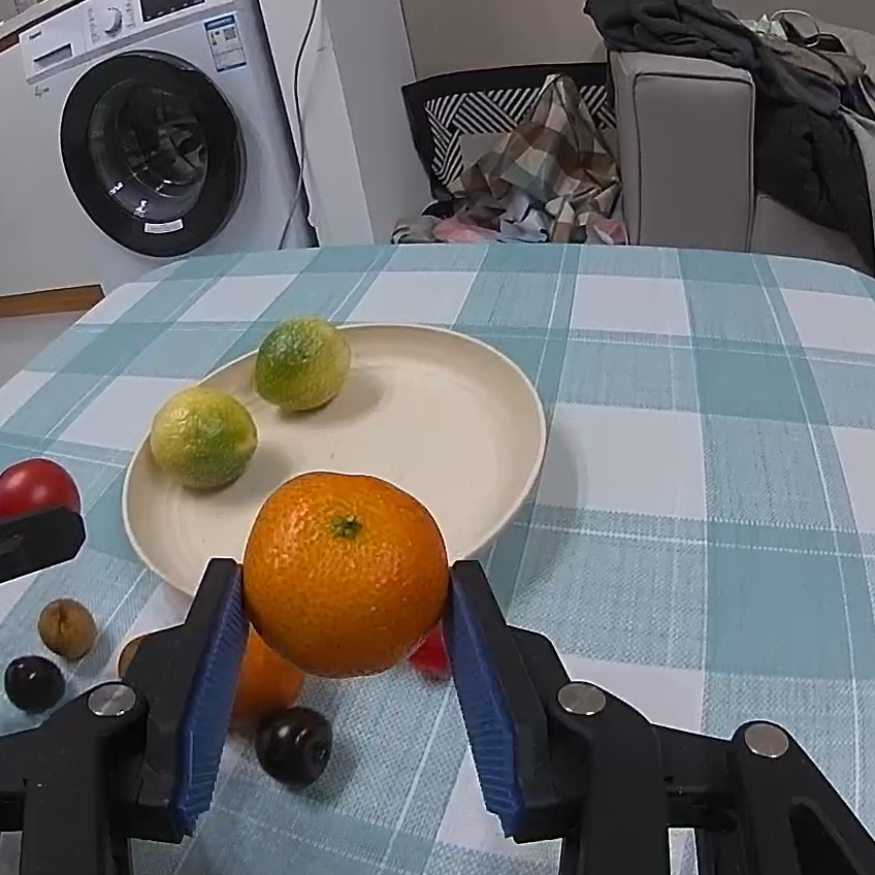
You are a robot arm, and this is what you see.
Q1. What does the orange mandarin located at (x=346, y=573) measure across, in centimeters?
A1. Roughly 3.6 centimeters.

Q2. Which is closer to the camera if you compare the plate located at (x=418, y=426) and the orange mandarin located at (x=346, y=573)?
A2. The orange mandarin.

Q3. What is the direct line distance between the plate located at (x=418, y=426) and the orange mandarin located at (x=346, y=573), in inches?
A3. Roughly 7.8 inches.

